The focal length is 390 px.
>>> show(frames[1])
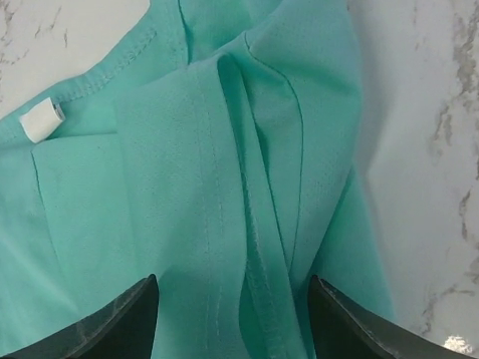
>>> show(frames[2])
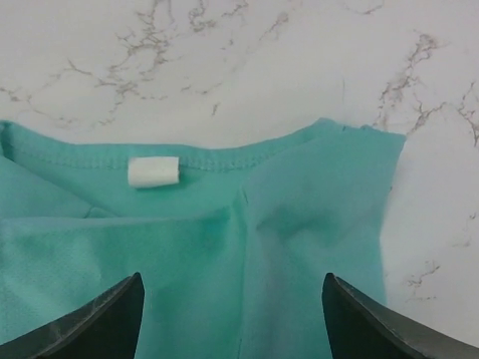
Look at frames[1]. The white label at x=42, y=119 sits 19.9 centimeters from the camera.
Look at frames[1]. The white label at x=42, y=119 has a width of 1.6 centimeters.
